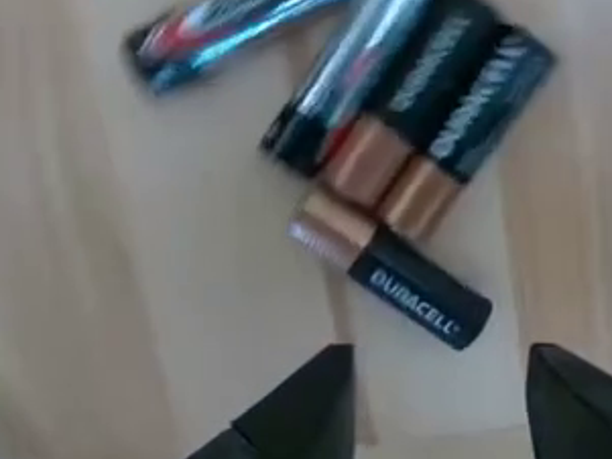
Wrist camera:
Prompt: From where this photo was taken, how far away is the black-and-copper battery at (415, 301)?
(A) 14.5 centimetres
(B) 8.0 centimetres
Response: A

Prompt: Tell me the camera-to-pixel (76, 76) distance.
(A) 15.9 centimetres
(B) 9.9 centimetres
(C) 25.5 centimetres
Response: A

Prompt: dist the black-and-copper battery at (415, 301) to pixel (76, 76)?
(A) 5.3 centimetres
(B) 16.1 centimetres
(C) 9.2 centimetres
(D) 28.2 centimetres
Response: C

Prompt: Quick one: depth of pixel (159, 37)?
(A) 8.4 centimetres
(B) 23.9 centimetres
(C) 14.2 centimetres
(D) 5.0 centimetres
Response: C

